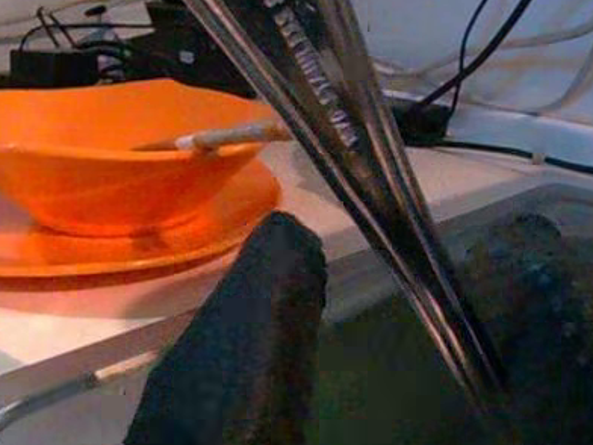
Distance of the utensil at pixel (224, 138) relative to the spot at (510, 146)?
Answer:
32.4cm.
Distance of the spot at (96, 277) relative to the spot at (347, 171)?
Answer:
24.5cm.
Distance of the spot at (548, 191) relative to the spot at (105, 370)?
Answer:
33.0cm.
